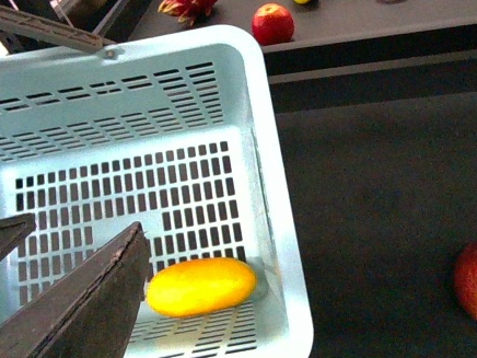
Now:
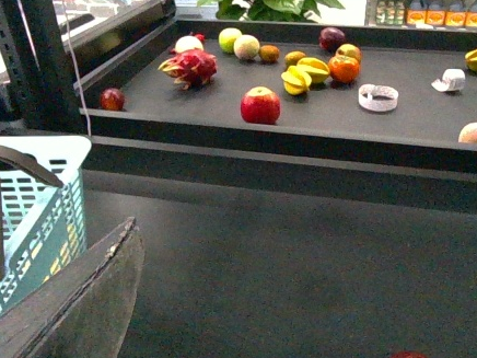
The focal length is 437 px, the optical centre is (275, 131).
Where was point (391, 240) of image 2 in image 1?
[439, 133]
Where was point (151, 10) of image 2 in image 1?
out of view
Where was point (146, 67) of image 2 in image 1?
[145, 13]
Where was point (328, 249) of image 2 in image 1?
[377, 156]
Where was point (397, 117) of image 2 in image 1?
[419, 1]
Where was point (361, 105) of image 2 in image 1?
out of view
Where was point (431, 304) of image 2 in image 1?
out of view
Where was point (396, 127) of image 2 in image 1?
[420, 13]
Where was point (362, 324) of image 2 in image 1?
[427, 223]
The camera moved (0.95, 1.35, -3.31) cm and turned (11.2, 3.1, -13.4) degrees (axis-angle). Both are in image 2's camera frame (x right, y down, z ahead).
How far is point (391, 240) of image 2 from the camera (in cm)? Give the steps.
In image 1: (439, 133)
Lens distortion: small
With the camera's turn undone = (439, 133) rotated by (-11.2, -3.1, 13.4) degrees = (402, 254)
Shift in y = 254 − 240 = 14 px
Pixels from centre = 254 − 131 = 123 px
Depth = (focal length × move down − pixels from centre × move ahead) / shift = (437 × 1.35 − 123 × (-3.31)) / 14 = (589.95 − (-407.13)) / 14 = 997.08 / 14 = 71.2 cm
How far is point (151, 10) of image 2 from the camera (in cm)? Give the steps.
In image 1: out of view, so can't triangulate
Depth ≈ 146.3 cm
